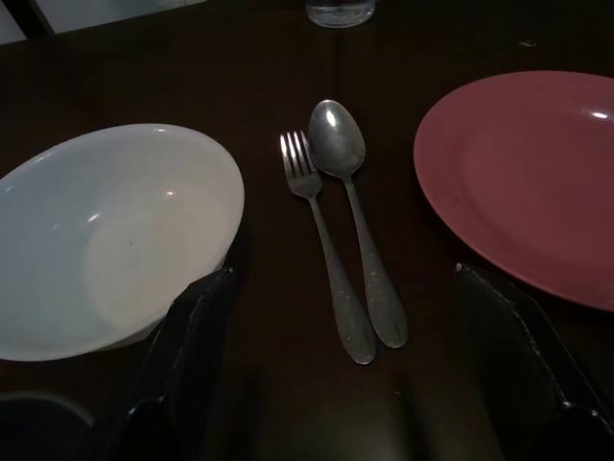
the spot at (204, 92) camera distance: 38cm
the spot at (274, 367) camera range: 21cm
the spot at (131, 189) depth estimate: 27cm
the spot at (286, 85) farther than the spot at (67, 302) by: 14cm
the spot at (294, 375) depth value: 21cm
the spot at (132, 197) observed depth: 27cm
